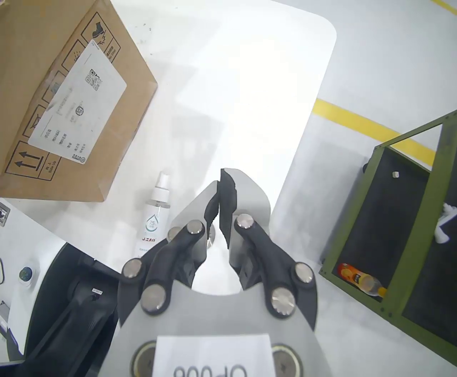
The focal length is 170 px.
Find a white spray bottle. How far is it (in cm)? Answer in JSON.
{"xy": [152, 231], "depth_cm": 24.3}
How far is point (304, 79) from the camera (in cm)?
30.0
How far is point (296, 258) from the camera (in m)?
0.831
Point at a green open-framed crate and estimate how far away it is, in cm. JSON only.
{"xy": [384, 231], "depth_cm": 70.0}
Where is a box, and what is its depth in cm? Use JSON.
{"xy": [51, 176], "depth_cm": 18.6}
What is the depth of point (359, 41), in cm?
99.7
